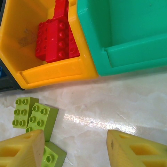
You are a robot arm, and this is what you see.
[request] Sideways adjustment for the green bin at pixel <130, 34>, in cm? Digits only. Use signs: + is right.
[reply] 7
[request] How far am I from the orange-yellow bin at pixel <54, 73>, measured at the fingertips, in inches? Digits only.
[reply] 4
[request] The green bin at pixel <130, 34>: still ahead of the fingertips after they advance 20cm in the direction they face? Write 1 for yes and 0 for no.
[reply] 0
